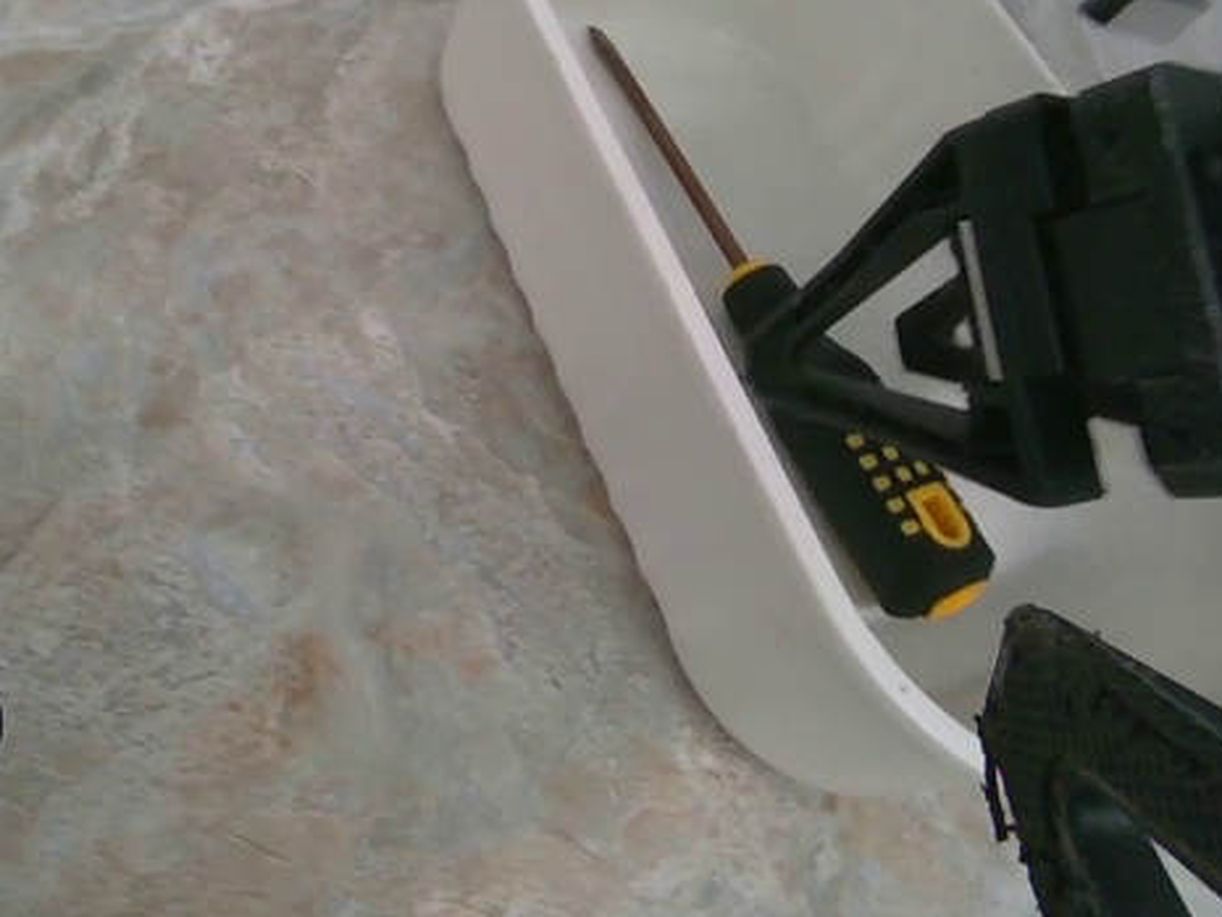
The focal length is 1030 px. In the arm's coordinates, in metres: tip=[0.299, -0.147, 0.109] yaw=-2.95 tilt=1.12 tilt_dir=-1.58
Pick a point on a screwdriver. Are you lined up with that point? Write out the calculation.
Screwdriver: pixel (876, 471)
Where the gripper would land if lowered straight down: (259, 833)
Offset right in the image ~ 0.127 m
Offset up in the image ~ 0.076 m
Image right, in the arm's axes = (cos(yaw), sin(yaw)) = (cos(-2.95), sin(-2.95)) = (-0.982, -0.190)
Image up, in the arm's axes = (-sin(yaw), cos(yaw)) = (0.190, -0.982)
Move = offset right * image right + offset up * image up = 0.127 * (-0.982, -0.190) + 0.076 * (0.190, -0.982) = (-0.110, -0.099) m
Target = tip + move = (0.299, -0.147) + (-0.110, -0.099) = (0.189, -0.246) m
Length of the move = sqrt((-0.110)**2 + (-0.099)**2) = 0.148 m
Lined up (within 0.02 m)? 0.148 >= 0.02, so no
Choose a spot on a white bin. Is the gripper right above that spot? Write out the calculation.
White bin: pixel (613, 287)
Where the gripper would land if lowered straight down: (259, 833)
Offset right in the image ~ 0.050 m
Offset up in the image ~ 0.094 m
Image right, in the arm's axes = (cos(yaw), sin(yaw)) = (cos(-2.95), sin(-2.95)) = (-0.982, -0.190)
Image up, in the arm's axes = (-sin(yaw), cos(yaw)) = (0.190, -0.982)
Move = offset right * image right + offset up * image up = 0.050 * (-0.982, -0.190) + 0.094 * (0.190, -0.982) = (-0.031, -0.102) m
Target = tip + move = (0.299, -0.147) + (-0.031, -0.102) = (0.268, -0.249) m
Length of the move = sqrt((-0.031)**2 + (-0.102)**2) = 0.107 m
Lined up (within 0.02 m)? 0.107 >= 0.02, so no
